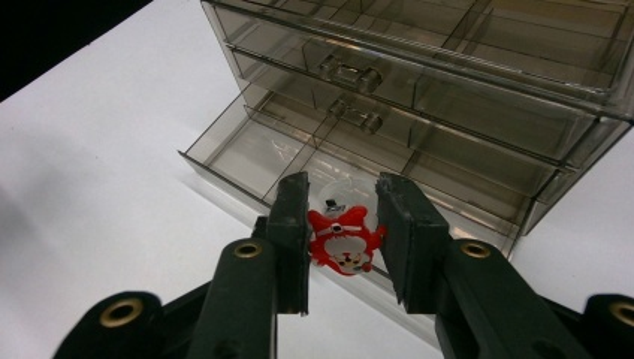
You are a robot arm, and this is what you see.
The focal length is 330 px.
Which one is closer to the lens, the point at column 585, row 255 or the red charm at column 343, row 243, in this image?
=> the red charm at column 343, row 243
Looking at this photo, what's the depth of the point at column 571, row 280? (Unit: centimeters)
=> 18.0cm
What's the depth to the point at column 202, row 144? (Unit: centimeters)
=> 25.1cm
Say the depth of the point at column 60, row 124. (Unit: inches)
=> 13.1in
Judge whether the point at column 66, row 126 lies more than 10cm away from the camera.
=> yep
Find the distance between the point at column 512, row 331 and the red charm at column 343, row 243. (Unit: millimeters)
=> 46mm
